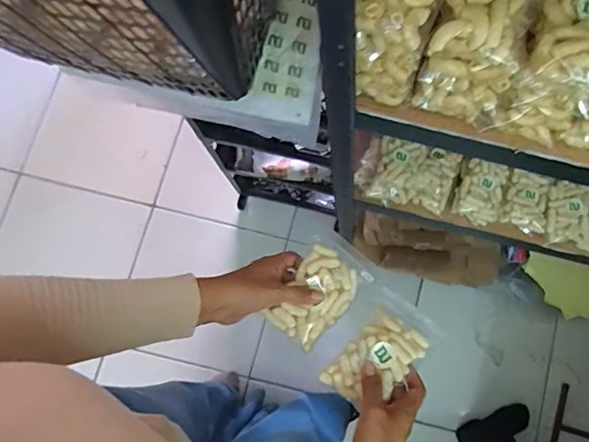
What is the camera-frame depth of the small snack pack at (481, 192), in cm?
90.6
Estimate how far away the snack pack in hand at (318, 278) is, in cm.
60.4
